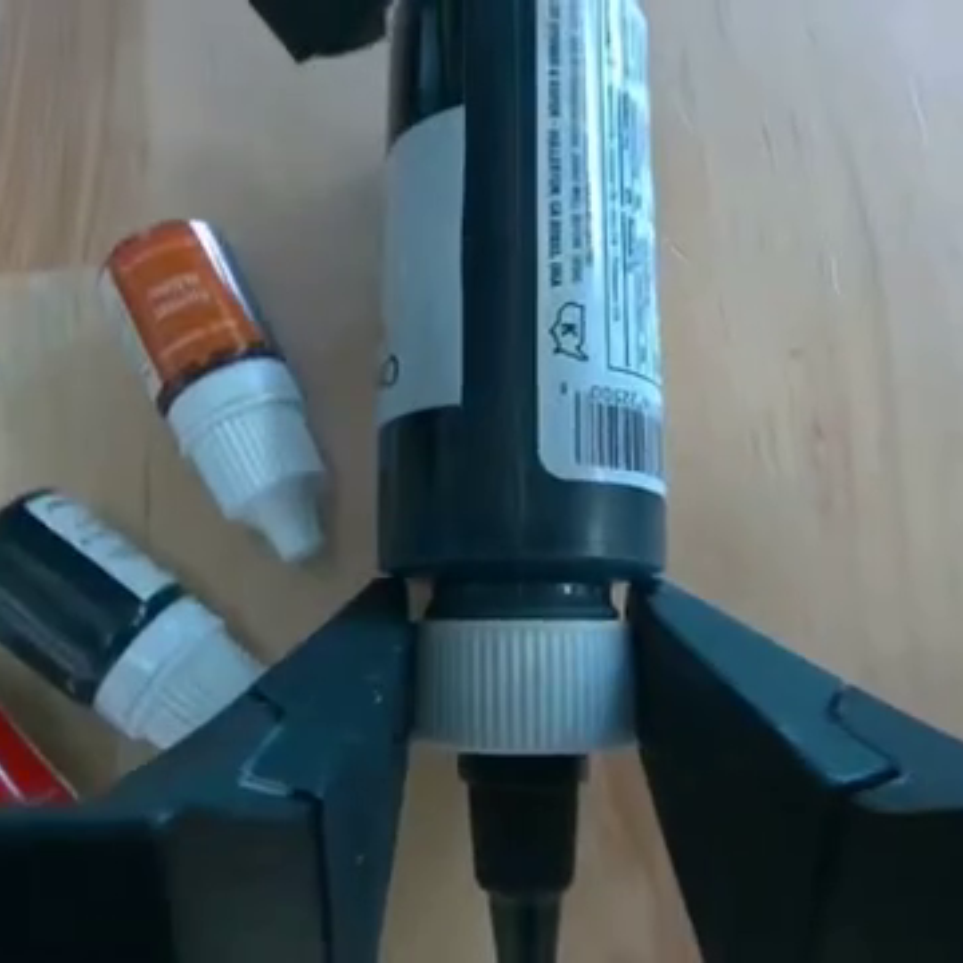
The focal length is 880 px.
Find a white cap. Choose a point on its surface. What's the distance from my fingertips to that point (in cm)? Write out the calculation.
Where the fingertips would meet: at (537, 630), depth ≈ 10.9 cm
White cap: at (185, 670), depth ≈ 10.4 cm
Forward = object depth − fingertip depth = 10.4 − 10.9 = -0.5 cm
Right of the fingertips ≈ -4.2 cm
Down from the fingertips ≈ 0.4 cm
Total distance = √(forward² + right² + down²) = √((-0.5)² + (-4.2)² + 0.4²) = 4.2 cm
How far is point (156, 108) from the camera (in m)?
0.139
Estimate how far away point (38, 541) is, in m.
0.105
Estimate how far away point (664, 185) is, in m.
0.139
